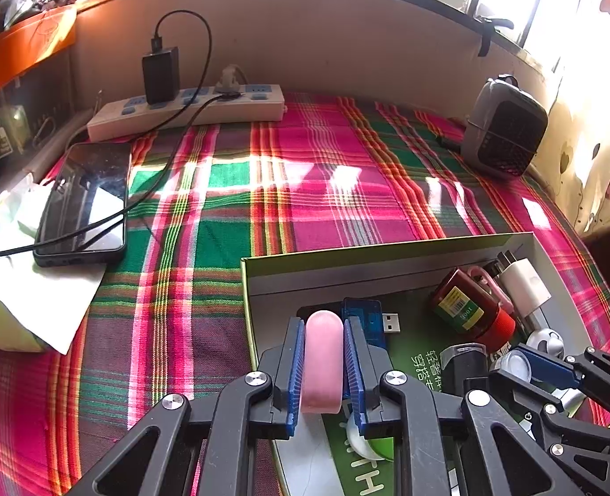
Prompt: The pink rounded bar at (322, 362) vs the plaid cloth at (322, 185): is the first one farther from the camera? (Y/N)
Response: N

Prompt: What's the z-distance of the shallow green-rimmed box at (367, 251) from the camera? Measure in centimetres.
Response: Approximately 14.6 centimetres.

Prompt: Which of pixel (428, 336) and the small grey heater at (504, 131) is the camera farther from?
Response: The small grey heater at (504, 131) is farther.

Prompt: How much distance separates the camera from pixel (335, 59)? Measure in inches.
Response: Looks like 14.0 inches.

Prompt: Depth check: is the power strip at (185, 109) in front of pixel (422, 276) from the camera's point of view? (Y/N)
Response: N

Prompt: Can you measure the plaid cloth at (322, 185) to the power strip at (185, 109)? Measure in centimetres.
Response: Estimated: 19.0 centimetres.

